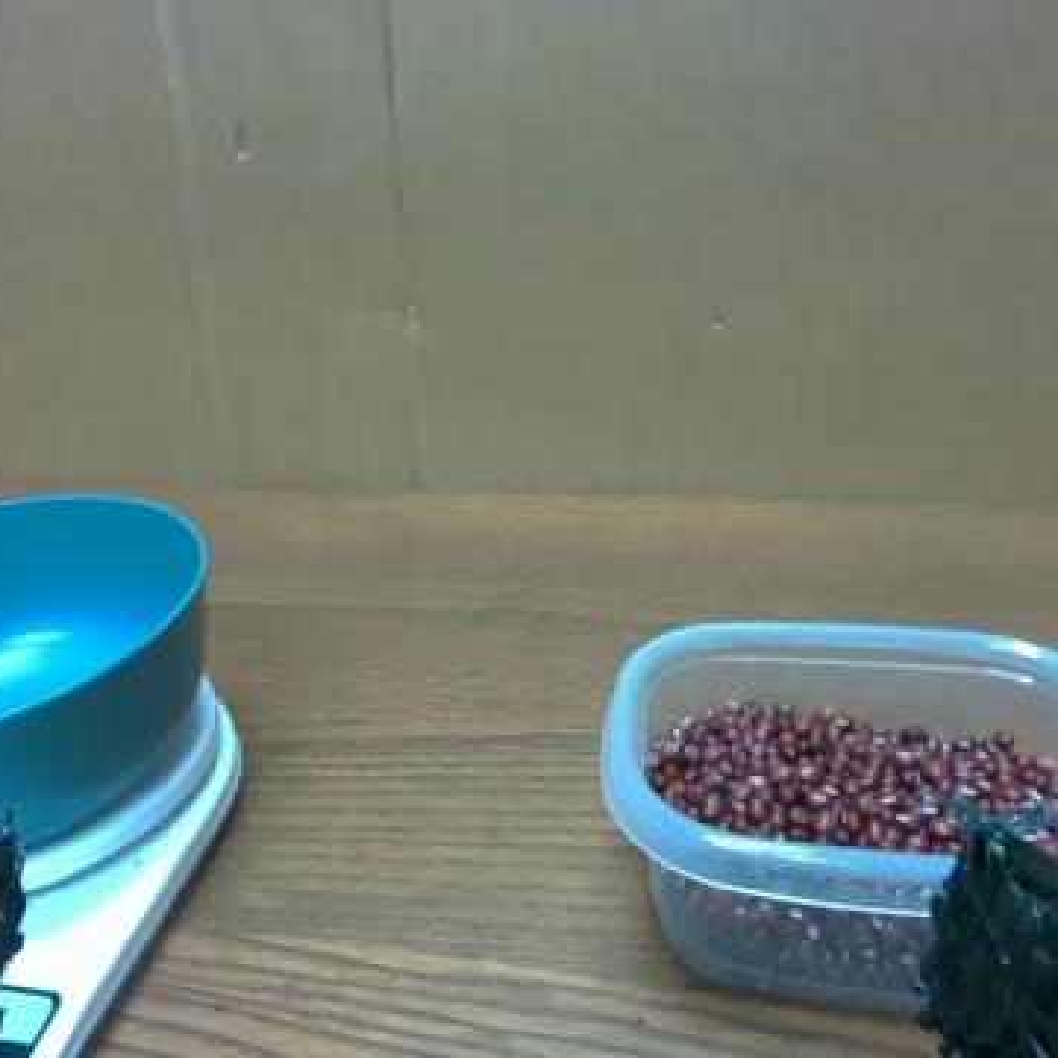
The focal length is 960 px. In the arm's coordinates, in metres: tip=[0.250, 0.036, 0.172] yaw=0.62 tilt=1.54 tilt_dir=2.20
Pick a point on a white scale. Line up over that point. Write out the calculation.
White scale: pixel (101, 880)
Where the gripper would land: below the image
Error right in the image ~ -0.138 m
Error up in the image ~ 0.158 m
Image right, in the arm's axes = (cos(yaw), sin(yaw)) = (cos(0.62), sin(0.62)) = (0.814, 0.581)
Image up, in the arm's axes = (-sin(yaw), cos(yaw)) = (-0.581, 0.814)
Move = error right * image right + error up * image up = -0.138 * (0.814, 0.581) + 0.158 * (-0.581, 0.814) = (-0.204, 0.048) m
Target = tip + move = (0.250, 0.036) + (-0.204, 0.048) = (0.046, 0.084) m
Distance to move = sqrt((-0.204)**2 + 0.048**2) = 0.210 m
Lined up before moving (within 0.02 m)? 0.210 >= 0.02, so no
